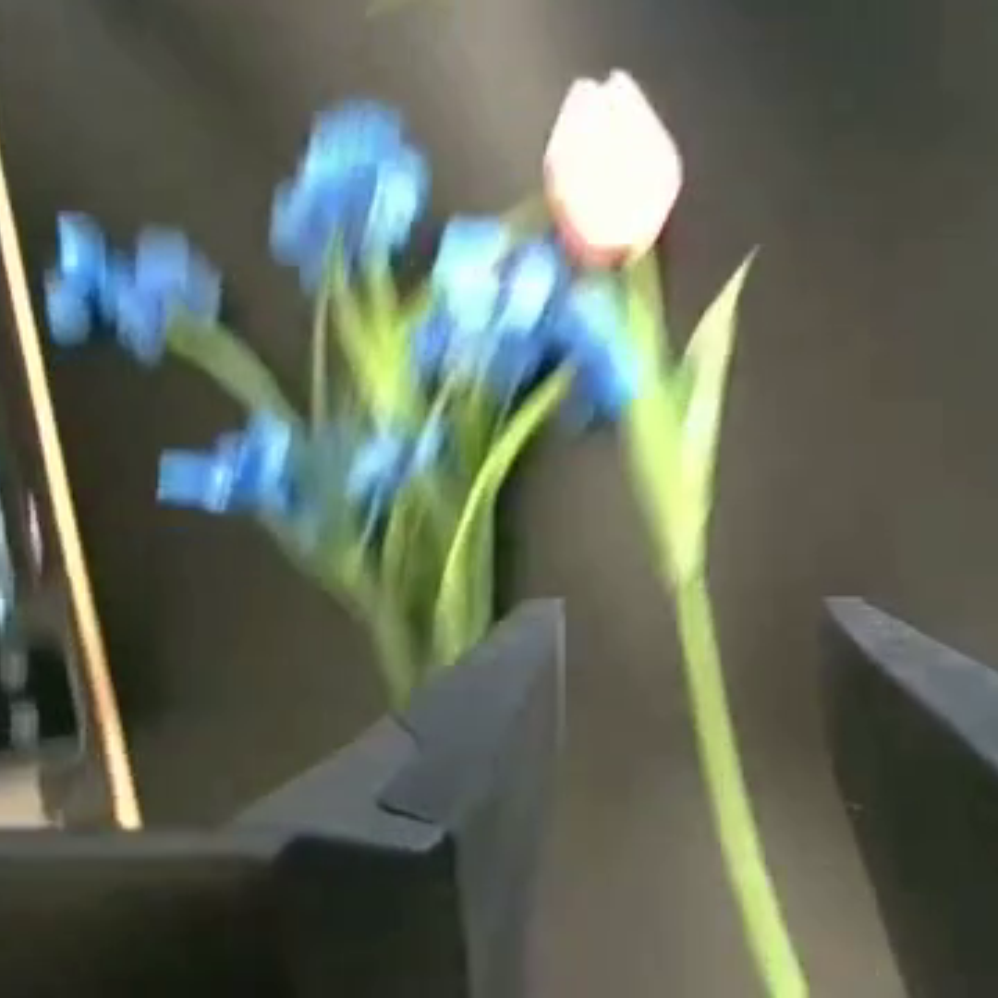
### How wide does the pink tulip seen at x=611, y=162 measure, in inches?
1.7

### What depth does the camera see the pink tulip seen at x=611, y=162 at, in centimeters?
28.0

